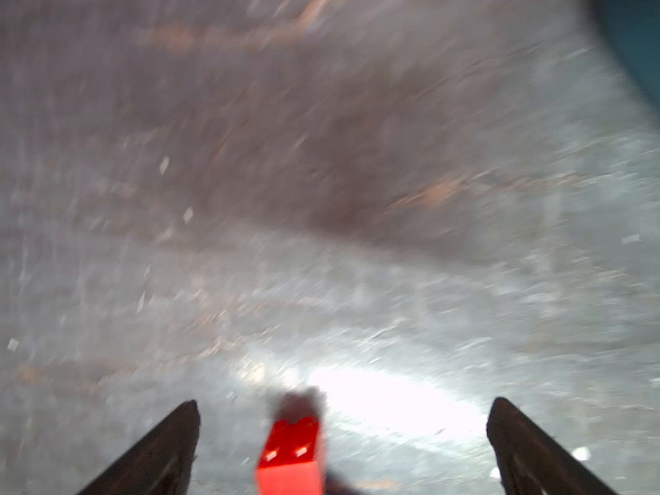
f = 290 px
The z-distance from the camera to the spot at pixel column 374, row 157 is 162 millimeters.
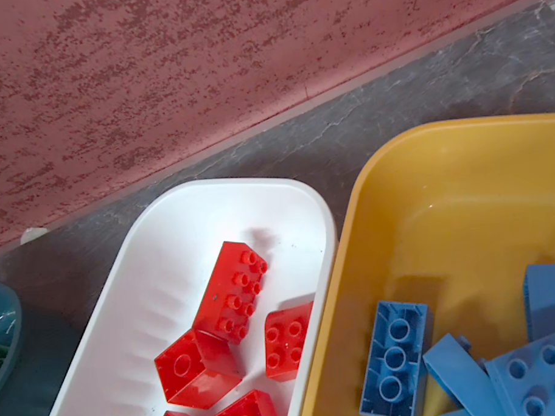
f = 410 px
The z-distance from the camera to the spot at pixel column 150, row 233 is 325 millimeters.
